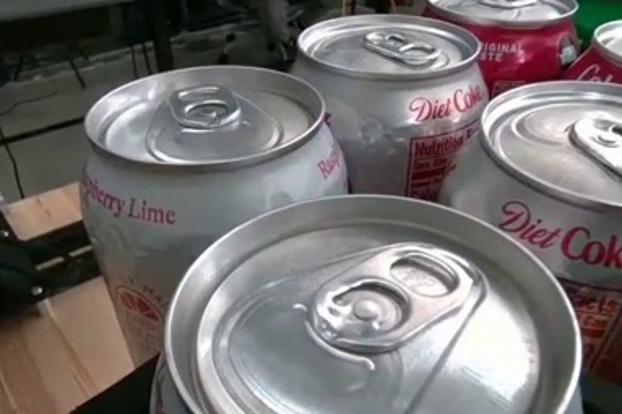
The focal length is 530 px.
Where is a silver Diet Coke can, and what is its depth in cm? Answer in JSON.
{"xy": [215, 150], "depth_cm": 10.8}
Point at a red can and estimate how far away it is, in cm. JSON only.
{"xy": [518, 15], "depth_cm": 17.9}
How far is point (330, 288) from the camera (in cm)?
7.2
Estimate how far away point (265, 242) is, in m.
0.08
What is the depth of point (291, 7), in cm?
300.0
